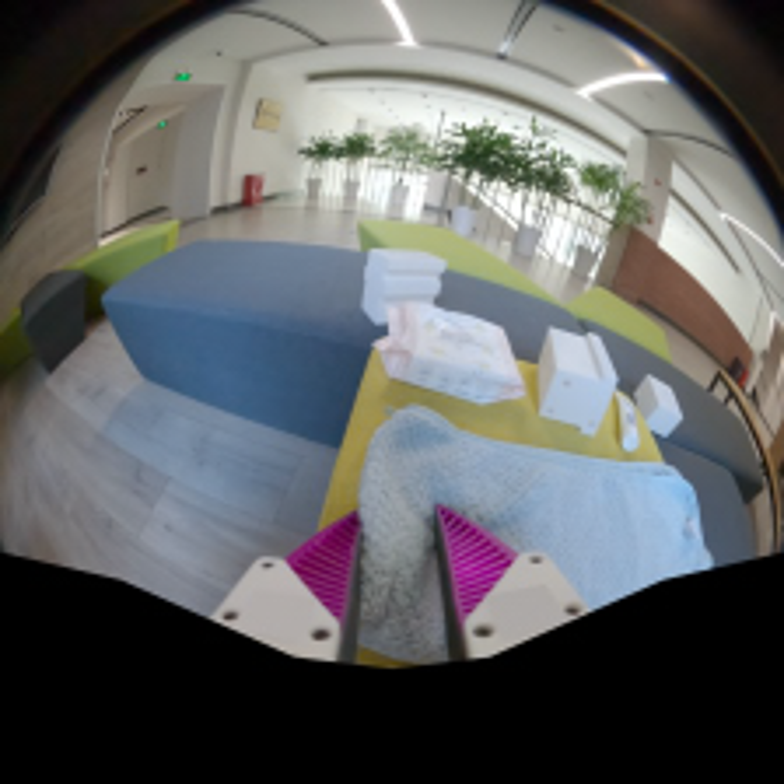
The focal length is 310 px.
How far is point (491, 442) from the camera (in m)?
0.239
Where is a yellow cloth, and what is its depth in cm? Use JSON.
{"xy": [512, 421], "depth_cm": 29.2}
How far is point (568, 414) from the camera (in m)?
0.291
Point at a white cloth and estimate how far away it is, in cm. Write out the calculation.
Position in the image: (460, 355)
Edge pixels: (389, 335), (520, 373)
Size in the image = √((520 - 389)² + (373 - 335)²) = 136 px
True size ≈ 14.1 cm
Distance from the camera = focal length · true size / size in the image = 310 · 14.1 / 136 = 32.1 cm
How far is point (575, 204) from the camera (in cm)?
303.0
